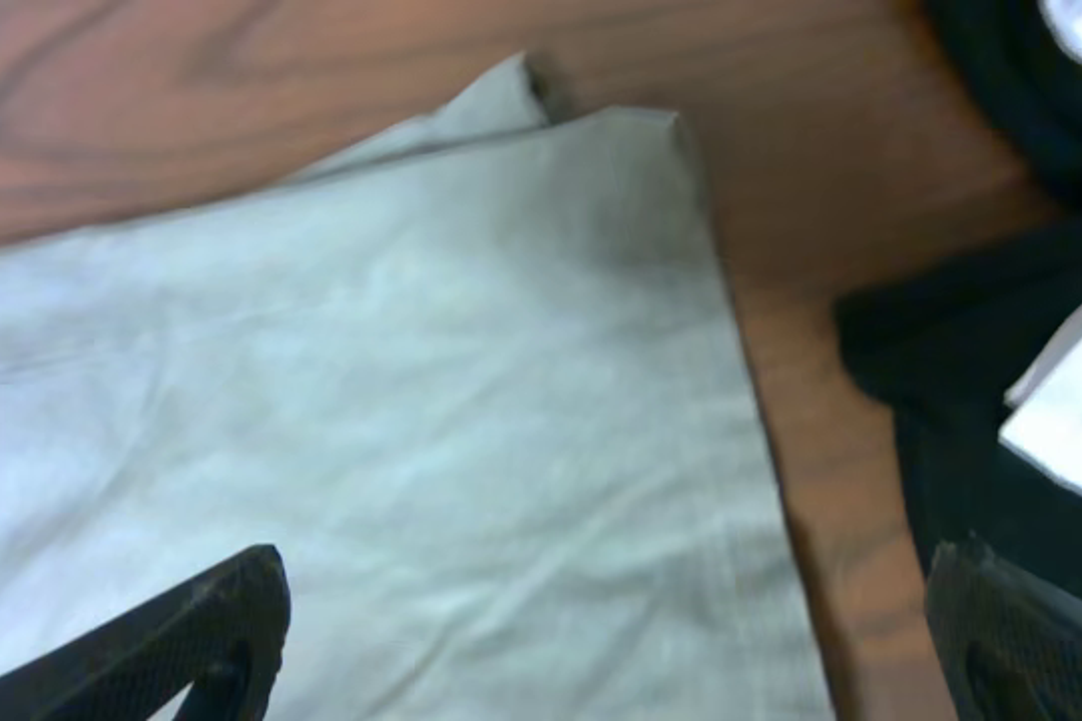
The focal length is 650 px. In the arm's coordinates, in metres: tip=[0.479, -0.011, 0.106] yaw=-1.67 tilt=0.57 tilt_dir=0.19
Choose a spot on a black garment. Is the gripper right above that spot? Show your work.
Black garment: at (942, 333)
Spot straight below the gripper: (667, 509)
Offset right in the image: about 0.078 m
Offset up in the image: about 0.052 m
Image right, in the arm's axes = (cos(yaw), sin(yaw)) = (cos(-1.67), sin(-1.67)) = (-0.099, -0.995)
Image up, in the arm's axes = (-sin(yaw), cos(yaw)) = (0.995, -0.099)
Move = offset right * image right + offset up * image up = 0.078 * (-0.099, -0.995) + 0.052 * (0.995, -0.099) = (0.044, -0.083) m
Goal = tip + move = (0.479, -0.011) + (0.044, -0.083) = (0.523, -0.094) m
Length of the move = sqrt(0.044^2 + (-0.083)^2) = 0.094 m
Lined up (within 0.02 m)? 0.094 >= 0.02, so no
